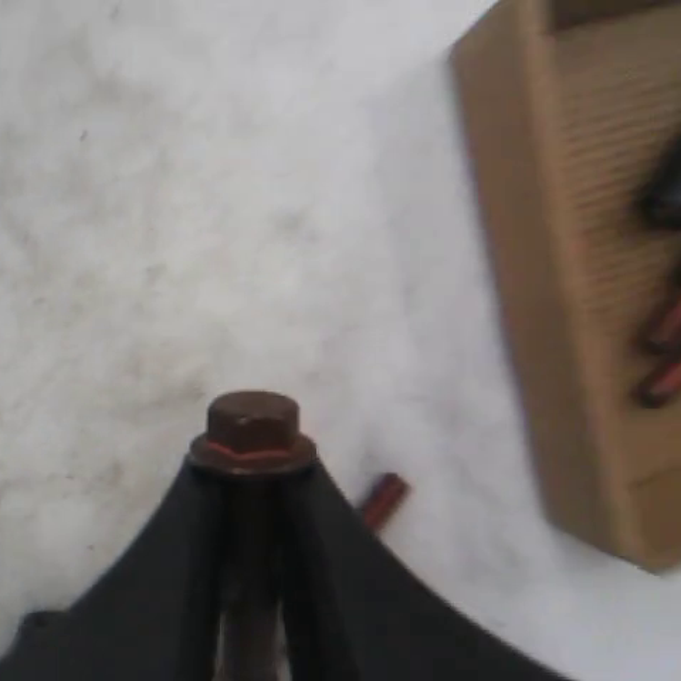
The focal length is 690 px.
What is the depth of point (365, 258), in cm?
20.0
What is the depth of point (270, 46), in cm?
19.1
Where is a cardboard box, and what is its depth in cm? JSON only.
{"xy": [578, 88], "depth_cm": 20.6}
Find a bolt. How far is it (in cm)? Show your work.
Position in the image: (248, 422)
Opposite edges: (207, 423), (298, 423)
Apparent size = 298 − 207 = 91 px
True size ≈ 1.3 cm
Distance from the camera = focal length × true size / apparent size = 690 × 1.3 / 91 = 9.9 cm
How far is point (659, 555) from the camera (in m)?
0.18
